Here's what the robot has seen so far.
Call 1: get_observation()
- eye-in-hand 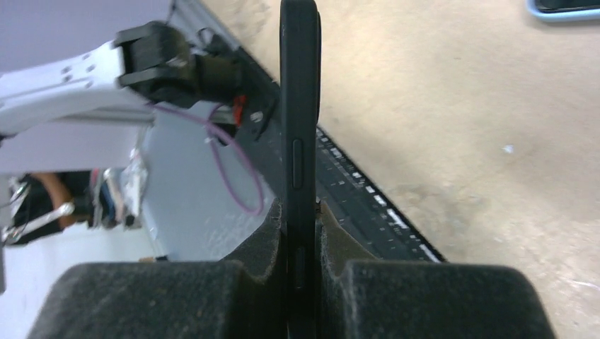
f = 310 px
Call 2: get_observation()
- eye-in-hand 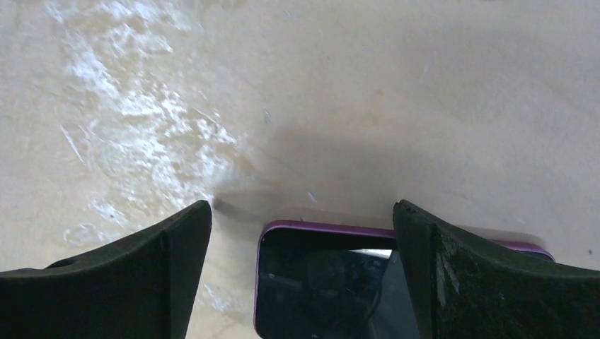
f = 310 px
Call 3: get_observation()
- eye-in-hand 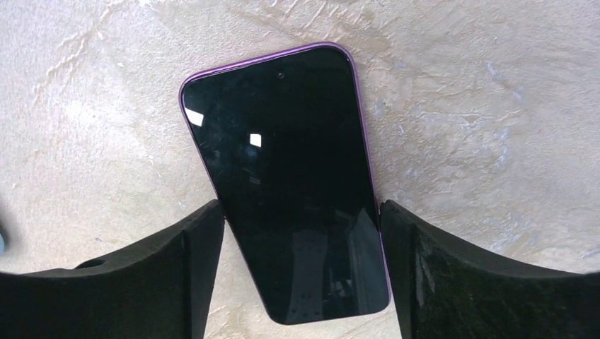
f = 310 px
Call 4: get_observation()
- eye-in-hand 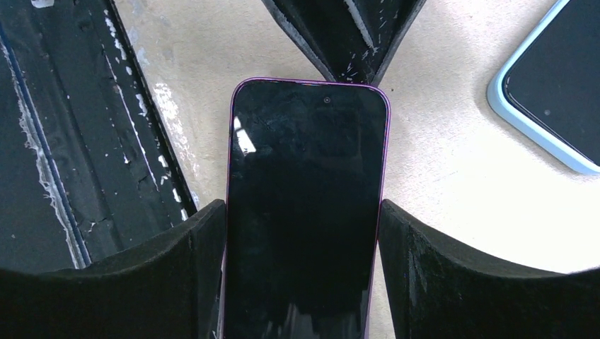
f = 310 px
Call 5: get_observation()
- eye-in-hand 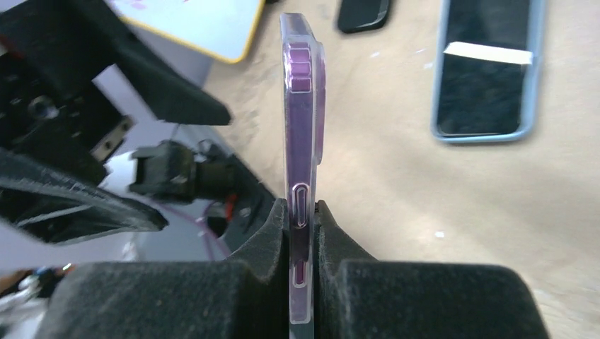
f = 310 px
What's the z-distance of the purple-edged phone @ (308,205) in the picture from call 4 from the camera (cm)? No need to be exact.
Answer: approx. 14 cm
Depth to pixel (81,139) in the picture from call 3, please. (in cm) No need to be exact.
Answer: approx. 14 cm
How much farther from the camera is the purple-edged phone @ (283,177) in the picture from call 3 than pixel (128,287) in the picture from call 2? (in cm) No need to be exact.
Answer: 6 cm
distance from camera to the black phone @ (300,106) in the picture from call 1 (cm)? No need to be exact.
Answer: approx. 10 cm
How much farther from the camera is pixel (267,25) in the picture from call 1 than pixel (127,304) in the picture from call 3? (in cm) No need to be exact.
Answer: 34 cm
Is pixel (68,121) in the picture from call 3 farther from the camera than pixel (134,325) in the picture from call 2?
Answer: yes
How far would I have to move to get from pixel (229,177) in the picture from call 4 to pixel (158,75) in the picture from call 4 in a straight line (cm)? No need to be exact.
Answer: approx. 9 cm
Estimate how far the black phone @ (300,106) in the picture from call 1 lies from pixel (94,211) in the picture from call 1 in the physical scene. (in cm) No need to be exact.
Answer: approx. 159 cm
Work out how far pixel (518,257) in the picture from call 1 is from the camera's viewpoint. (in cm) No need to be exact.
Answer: approx. 22 cm
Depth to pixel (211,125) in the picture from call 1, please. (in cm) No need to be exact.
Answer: approx. 51 cm
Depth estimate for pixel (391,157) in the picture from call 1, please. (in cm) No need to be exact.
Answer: approx. 28 cm
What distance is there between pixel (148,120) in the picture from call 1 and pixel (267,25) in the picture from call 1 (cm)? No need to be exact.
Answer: approx. 45 cm
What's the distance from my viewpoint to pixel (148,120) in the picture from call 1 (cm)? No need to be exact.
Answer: approx. 71 cm
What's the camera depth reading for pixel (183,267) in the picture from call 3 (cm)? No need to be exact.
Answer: approx. 10 cm
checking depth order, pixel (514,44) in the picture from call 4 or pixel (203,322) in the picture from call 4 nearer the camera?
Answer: pixel (203,322) in the picture from call 4
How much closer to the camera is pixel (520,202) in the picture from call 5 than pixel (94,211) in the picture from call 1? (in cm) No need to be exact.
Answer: 113 cm
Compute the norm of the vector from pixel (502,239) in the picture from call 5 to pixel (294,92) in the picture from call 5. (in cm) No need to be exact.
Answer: approx. 23 cm
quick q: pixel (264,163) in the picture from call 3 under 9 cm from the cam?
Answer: no
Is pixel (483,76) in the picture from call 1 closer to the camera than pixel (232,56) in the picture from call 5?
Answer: yes
